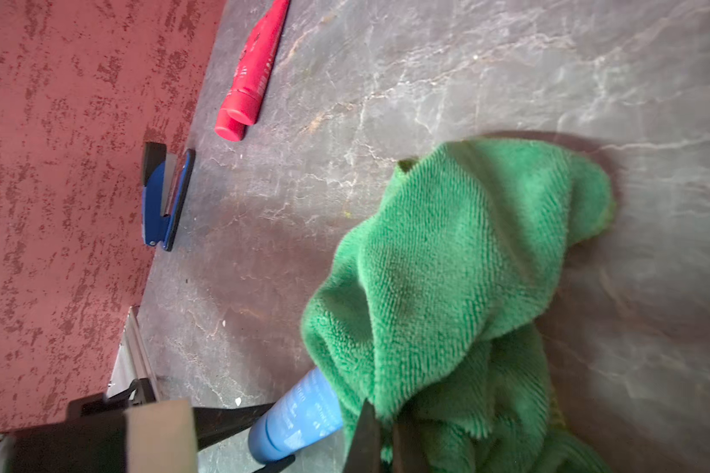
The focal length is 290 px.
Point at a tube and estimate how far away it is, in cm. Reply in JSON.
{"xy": [294, 422], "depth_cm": 16.9}
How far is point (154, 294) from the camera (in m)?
0.483
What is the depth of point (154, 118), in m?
0.524
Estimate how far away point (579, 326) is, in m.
0.113
